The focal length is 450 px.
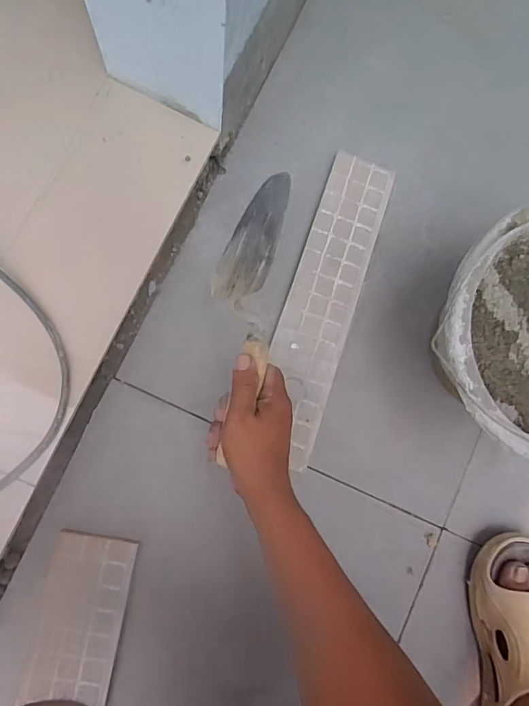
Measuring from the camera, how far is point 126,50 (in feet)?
1.318

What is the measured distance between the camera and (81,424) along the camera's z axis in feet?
1.643

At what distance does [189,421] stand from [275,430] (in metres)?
0.144

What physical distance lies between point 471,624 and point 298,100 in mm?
653

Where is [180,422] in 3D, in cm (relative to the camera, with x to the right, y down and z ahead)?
(-9.4, 7.8, 50.4)

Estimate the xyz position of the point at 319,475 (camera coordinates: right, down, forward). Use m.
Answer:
(0.063, 0.139, 0.512)

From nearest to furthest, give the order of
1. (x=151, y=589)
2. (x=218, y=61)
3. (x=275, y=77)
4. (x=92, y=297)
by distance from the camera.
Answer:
(x=218, y=61), (x=92, y=297), (x=151, y=589), (x=275, y=77)

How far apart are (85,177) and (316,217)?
9.97 inches

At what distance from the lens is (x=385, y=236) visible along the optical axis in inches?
21.34

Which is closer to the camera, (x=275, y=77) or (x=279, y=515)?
(x=279, y=515)

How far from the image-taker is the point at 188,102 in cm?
42.7

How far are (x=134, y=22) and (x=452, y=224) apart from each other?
40.4 cm

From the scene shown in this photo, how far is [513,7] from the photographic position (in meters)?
0.579

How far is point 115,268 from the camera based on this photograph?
0.424 meters

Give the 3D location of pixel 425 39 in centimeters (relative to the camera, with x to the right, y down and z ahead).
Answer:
(20.5, -39.8, 57.3)

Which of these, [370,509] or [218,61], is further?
[370,509]

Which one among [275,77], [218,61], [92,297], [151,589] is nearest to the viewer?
[218,61]

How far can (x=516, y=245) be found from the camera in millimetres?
427

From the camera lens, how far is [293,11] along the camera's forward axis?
1.701ft

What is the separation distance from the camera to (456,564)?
52.9 cm

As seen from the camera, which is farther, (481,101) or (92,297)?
(481,101)

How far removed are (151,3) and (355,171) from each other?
0.921 ft

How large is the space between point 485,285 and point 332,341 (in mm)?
172
